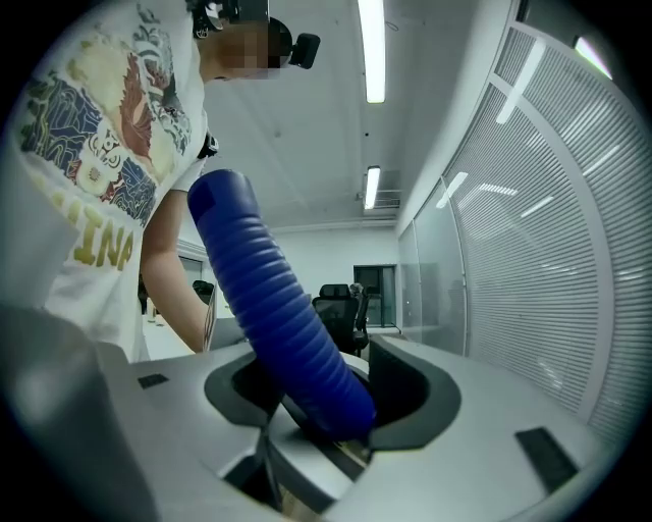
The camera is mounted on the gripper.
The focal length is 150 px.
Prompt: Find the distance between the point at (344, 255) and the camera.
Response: 4.290 metres

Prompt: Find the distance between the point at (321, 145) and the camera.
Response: 2.432 metres

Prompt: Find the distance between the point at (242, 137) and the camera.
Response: 2.057 metres

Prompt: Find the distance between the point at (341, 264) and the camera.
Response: 4.265 metres

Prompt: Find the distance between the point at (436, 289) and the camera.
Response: 1.922 metres

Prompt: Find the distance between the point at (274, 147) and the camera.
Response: 2.391 metres

